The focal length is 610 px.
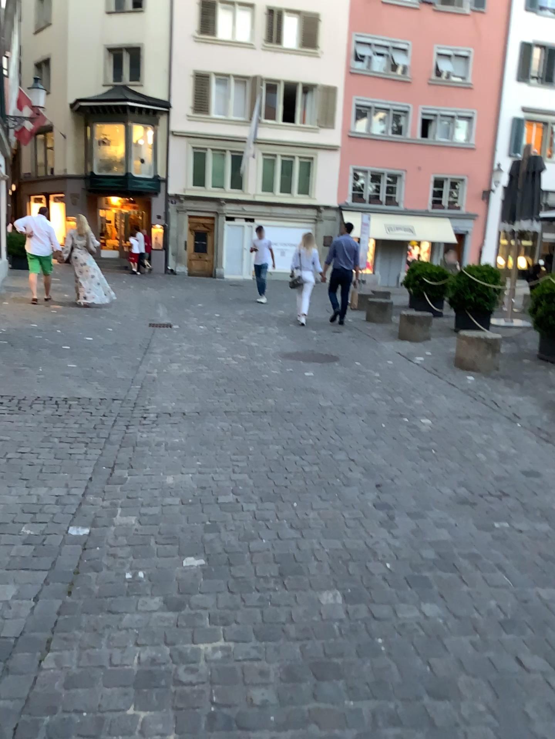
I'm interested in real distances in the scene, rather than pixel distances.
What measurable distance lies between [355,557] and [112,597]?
1021 mm

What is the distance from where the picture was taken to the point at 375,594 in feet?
7.77

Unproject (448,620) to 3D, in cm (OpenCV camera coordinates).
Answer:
(62, 94, 223)

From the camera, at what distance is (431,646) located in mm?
2074

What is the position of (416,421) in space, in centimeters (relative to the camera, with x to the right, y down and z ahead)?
(111, 48, 486)

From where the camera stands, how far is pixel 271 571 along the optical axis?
8.20ft

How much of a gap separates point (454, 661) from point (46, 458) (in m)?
2.57

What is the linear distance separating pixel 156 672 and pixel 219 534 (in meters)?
0.95

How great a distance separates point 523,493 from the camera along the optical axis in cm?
350

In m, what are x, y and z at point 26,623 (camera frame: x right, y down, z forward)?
(-0.87, 0.91, 2.12)

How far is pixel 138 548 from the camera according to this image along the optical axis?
105 inches

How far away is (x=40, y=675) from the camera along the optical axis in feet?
6.15

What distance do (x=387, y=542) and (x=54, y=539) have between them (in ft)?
4.88

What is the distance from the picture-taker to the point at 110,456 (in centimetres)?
376

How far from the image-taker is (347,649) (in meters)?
2.04

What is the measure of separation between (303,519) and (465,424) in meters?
2.36

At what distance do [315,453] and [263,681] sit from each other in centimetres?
217

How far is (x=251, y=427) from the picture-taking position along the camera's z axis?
4.48 m
